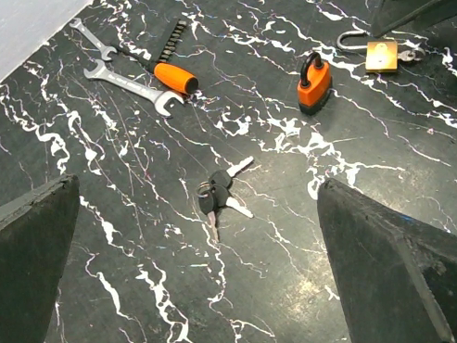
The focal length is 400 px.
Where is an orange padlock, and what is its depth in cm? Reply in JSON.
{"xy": [315, 82], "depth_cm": 40.7}
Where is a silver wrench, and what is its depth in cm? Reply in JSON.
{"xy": [159, 96], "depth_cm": 51.1}
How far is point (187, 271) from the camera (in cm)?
40.0
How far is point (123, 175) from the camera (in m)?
0.48
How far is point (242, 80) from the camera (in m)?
0.49
